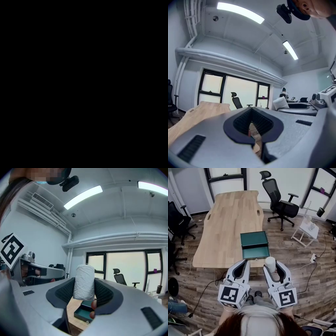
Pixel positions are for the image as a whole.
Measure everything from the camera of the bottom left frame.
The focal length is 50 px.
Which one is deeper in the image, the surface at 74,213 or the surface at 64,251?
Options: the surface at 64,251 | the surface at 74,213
the surface at 64,251
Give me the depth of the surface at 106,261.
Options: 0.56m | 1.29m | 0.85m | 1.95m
1.95m
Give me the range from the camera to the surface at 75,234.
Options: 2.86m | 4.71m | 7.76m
2.86m
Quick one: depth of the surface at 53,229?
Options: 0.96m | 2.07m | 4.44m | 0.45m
2.07m
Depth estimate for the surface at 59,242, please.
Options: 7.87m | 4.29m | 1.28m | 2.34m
2.34m
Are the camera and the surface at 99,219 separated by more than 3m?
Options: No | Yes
No
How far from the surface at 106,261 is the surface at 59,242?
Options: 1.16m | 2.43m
2.43m
